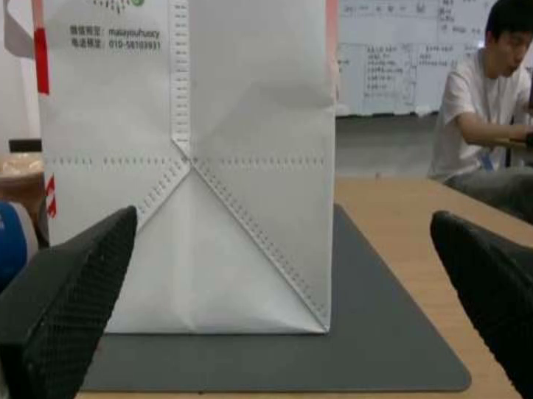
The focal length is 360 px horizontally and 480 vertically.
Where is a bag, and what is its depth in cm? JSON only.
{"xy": [185, 64], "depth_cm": 23.5}
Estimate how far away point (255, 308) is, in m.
0.249
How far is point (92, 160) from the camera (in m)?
0.240
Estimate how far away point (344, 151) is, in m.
2.858
